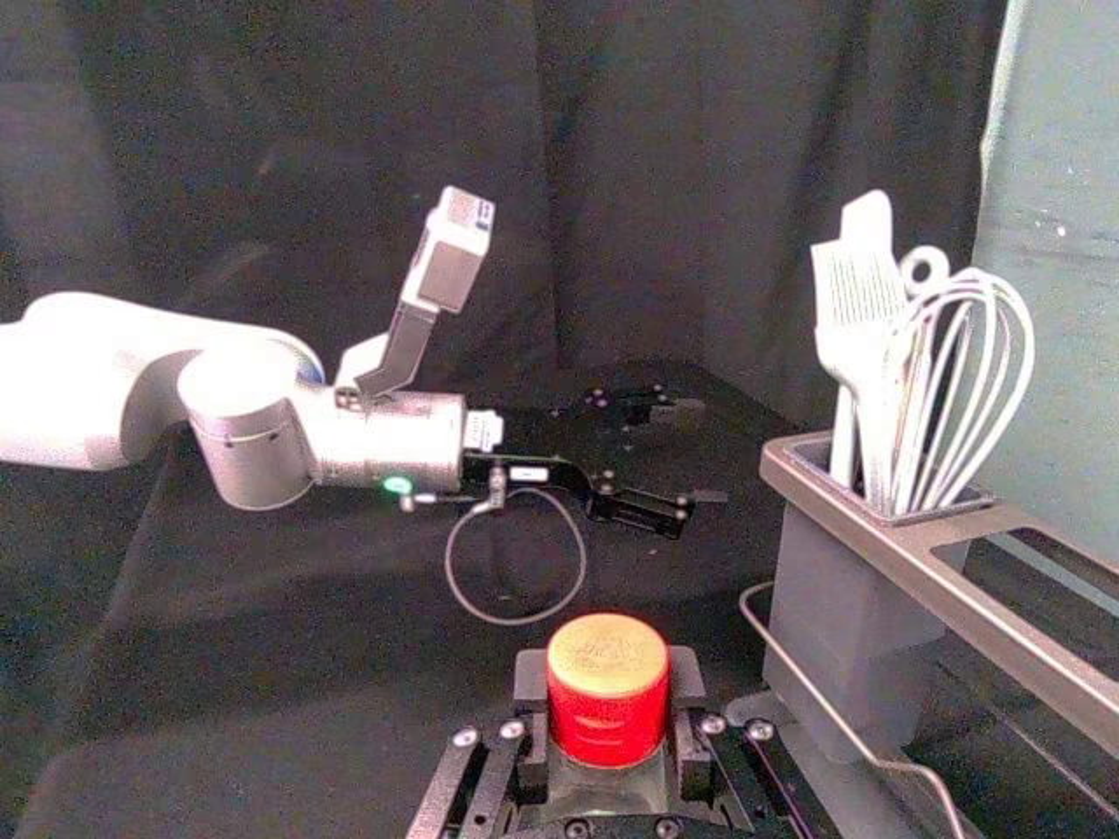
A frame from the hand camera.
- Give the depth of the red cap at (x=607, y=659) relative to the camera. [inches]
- Somewhere near 5.6 inches.
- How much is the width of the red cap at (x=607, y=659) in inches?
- I'd say 1.0 inches.
